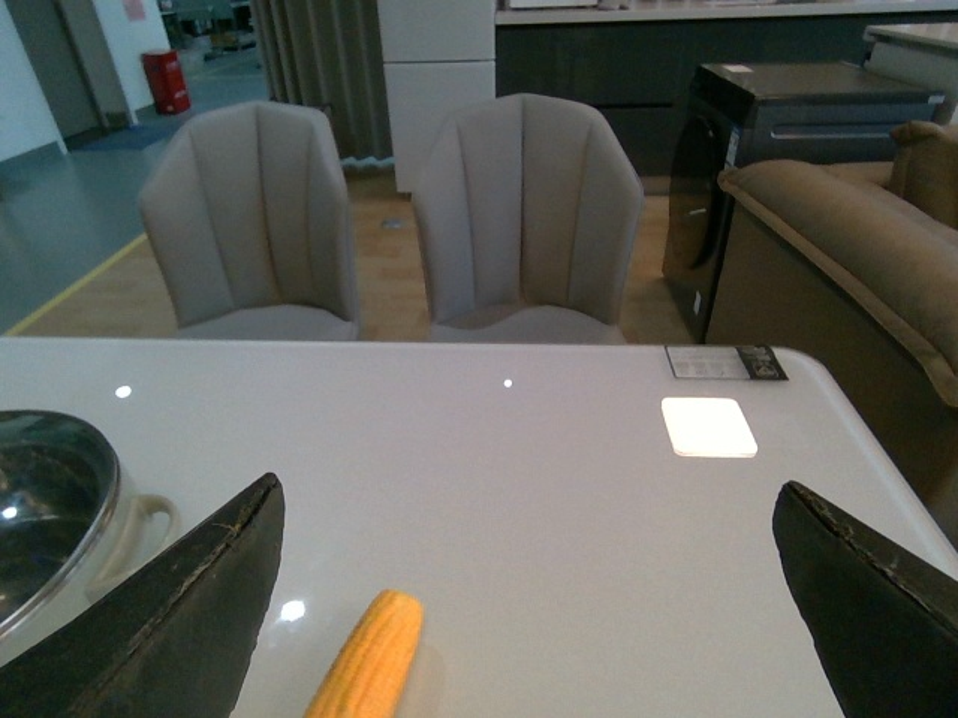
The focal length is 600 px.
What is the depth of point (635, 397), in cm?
70.4
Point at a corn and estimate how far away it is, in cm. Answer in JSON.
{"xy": [368, 657], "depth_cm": 36.9}
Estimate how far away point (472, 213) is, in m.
1.27
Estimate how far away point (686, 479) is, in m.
0.59
